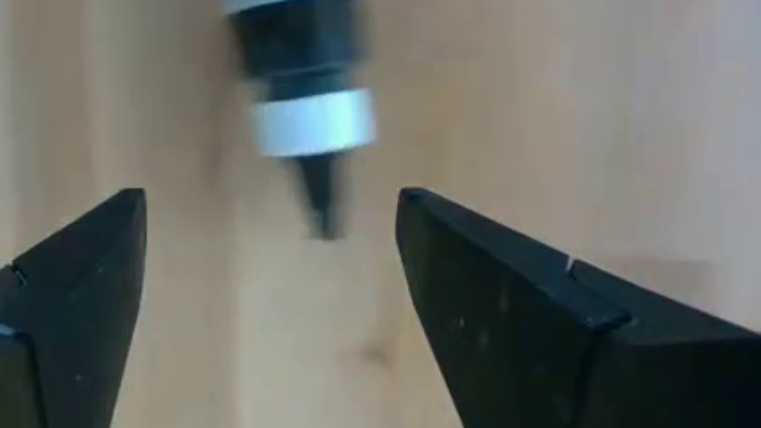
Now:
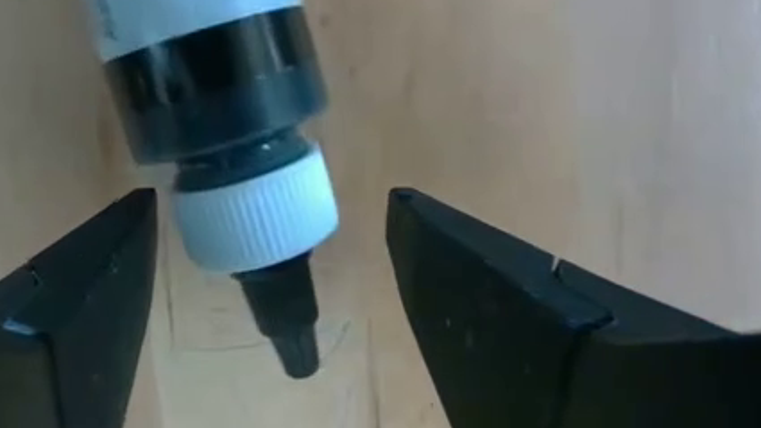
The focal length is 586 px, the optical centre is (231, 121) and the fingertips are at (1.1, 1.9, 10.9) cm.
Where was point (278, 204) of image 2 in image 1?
[326, 116]
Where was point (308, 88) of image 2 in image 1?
[355, 44]
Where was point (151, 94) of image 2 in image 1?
[255, 34]
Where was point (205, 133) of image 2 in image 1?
[286, 62]
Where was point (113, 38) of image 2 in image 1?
[244, 4]
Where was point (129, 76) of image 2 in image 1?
[244, 23]
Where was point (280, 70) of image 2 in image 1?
[337, 31]
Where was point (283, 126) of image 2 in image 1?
[335, 66]
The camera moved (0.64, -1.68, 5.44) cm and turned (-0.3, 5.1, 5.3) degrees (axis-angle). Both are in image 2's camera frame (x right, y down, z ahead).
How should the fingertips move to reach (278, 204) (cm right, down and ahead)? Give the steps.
Same point in image 1: (326, 116)
Lens distortion: small
Without the rotation = (326, 116) rotated by (0.3, -5.1, -5.3) degrees = (272, 107)
Disparity in y = 107 - 204 = -97 px
Pixels from centre = 107 - 121 = -14 px
Depth = (focal length * move down - pixels from centre * move ahead) / disparity = (586 * (-1.68) - (-14) * 5.44) / (-97) = (-984.48 - (-76.16)) / (-97) = -908.32 / (-97) = 9.4 cm
Right of the camera = (x - centre x) * depth / focal length = (278 - 231) * 9.4 / 586 = 0.8 cm
Down from the camera = (y - centre y) * depth / focal length = (204 - 121) * 9.4 / 586 = 1.3 cm
From the fingertips = (right, down, depth) - fingertips = (0.8, 1.3, 9.4) - (1.1, 1.9, 10.9) = (-0.3, -0.6, -1.5) cm
Between the fingers? maybe
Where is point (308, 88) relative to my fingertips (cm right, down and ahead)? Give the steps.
Same point in image 1: (355, 44)
Lens distortion: small
Without the rotation = (355, 44) rotated by (0.3, -5.1, -5.3) degrees = (294, 33)
Disparity in y = 33 - 88 = -55 px
Pixels from centre = 33 - 121 = -88 px
Depth = (focal length * move down - pixels from centre * move ahead) / disparity = (586 * (-1.68) - (-88) * 5.44) / (-55) = (-984.48 - (-478.72)) / (-55) = -505.76 / (-55) = 9.2 cm
Right of the camera = (x - centre x) * depth / focal length = (308 - 231) * 9.2 / 586 = 1.2 cm
Down from the camera = (y - centre y) * depth / focal length = (88 - 121) * 9.2 / 586 = -0.5 cm
From the fingertips = (right, down, depth) - fingertips = (1.2, -0.5, 9.2) - (1.1, 1.9, 10.9) = (0.1, -2.4, -1.7) cm
Between the fingers? no
